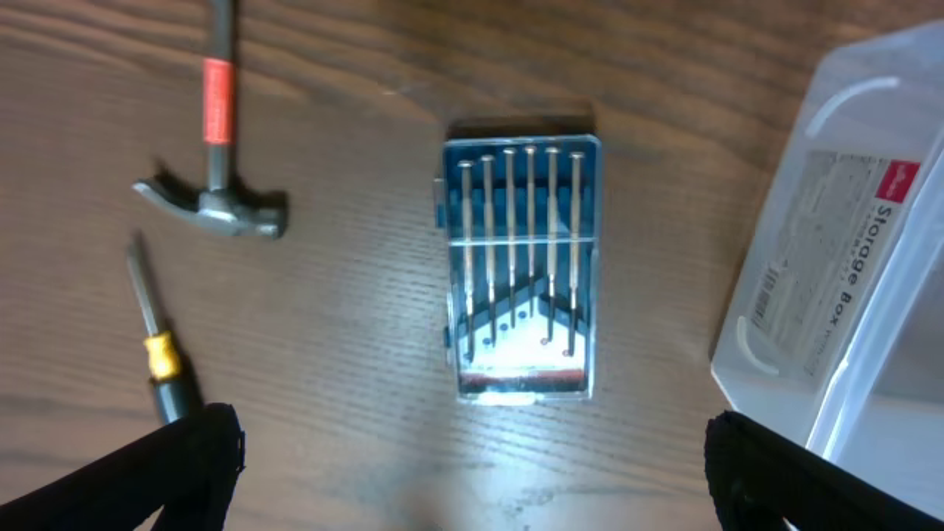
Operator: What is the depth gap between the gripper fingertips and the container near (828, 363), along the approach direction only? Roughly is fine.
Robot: 5 centimeters
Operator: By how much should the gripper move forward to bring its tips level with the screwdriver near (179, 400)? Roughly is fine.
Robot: 13 centimeters
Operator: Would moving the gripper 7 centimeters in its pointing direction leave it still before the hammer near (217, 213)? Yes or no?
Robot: Yes
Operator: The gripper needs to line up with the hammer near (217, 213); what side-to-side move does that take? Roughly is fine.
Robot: Left 12 centimeters
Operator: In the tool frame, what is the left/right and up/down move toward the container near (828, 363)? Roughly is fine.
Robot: Right 11 centimeters, down 2 centimeters
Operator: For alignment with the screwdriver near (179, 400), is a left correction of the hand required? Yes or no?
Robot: Yes
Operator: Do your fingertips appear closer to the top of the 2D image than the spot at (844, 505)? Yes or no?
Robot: Yes
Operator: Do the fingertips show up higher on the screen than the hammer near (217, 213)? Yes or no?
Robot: No
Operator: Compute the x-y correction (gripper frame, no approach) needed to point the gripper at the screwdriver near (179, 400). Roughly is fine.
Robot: Left 16 centimeters, down 10 centimeters
